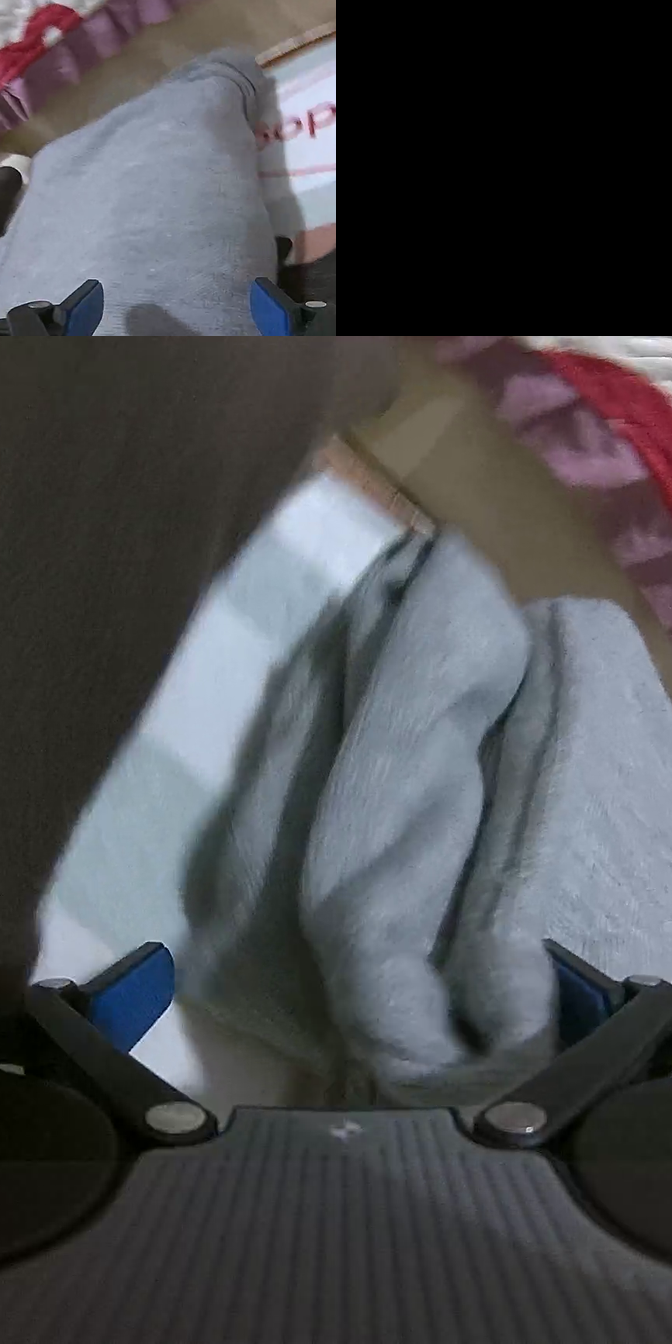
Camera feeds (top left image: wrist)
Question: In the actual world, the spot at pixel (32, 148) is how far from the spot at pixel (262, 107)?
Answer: 0.341 metres.

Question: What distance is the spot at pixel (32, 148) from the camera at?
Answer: 0.532 metres.

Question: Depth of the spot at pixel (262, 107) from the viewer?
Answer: 0.320 metres.

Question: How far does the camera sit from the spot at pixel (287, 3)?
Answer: 0.303 metres.

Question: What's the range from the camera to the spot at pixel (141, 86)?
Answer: 0.414 metres.

